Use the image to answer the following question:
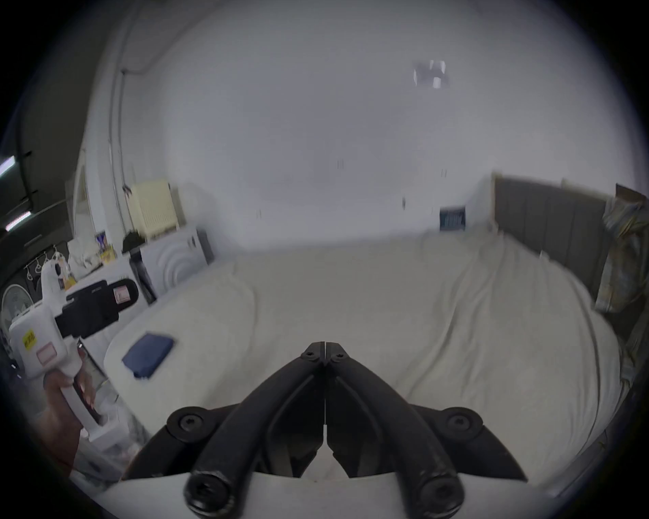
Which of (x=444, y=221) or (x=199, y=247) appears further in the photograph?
(x=199, y=247)

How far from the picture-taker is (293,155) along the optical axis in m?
1.115

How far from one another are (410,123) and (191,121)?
1.745 metres

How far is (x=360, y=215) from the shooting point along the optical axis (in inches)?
45.98

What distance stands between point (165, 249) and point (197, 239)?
1.117 ft

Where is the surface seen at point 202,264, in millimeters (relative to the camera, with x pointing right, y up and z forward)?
(-1042, -46, 1452)

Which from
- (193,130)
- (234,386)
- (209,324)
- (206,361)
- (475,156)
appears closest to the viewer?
(234,386)

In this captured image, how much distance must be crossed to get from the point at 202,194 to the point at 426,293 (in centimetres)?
176.0

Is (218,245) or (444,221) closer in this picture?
(444,221)

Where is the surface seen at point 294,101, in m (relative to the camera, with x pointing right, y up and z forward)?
(-0.192, 1.011, 0.959)

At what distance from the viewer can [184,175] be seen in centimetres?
138.0

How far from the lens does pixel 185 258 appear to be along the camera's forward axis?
127.6 cm

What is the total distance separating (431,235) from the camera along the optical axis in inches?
38.59

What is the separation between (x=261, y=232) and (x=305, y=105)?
952 millimetres

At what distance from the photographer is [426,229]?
3.581 ft

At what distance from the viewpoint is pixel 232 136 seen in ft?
3.754

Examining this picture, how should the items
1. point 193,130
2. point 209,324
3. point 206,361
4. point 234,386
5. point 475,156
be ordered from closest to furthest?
point 234,386 → point 206,361 → point 209,324 → point 475,156 → point 193,130

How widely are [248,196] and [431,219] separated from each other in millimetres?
1262

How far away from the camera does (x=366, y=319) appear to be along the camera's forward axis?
0.505m

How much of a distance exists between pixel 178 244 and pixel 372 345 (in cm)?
150.2

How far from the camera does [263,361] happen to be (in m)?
0.428

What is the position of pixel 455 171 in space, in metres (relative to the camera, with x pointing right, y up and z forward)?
(0.780, 0.524, 0.903)

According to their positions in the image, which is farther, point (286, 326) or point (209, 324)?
point (209, 324)
